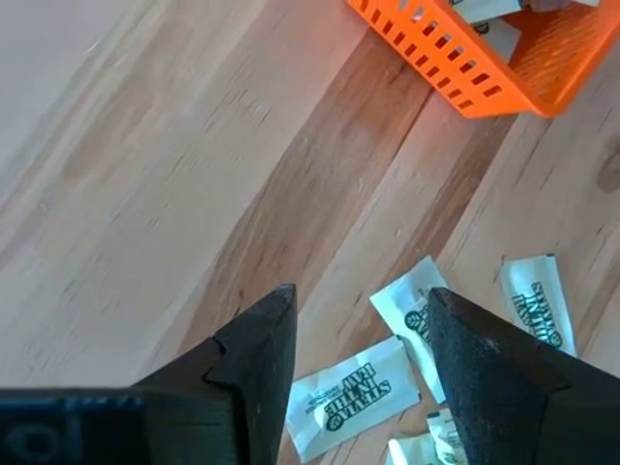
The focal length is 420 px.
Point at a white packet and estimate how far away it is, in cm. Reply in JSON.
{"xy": [361, 392], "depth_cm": 19.0}
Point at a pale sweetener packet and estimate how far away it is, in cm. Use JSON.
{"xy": [530, 279], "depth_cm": 21.1}
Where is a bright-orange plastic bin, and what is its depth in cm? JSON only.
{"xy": [490, 88], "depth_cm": 16.9}
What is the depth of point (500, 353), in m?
0.071
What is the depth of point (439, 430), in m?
0.192
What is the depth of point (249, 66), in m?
0.186
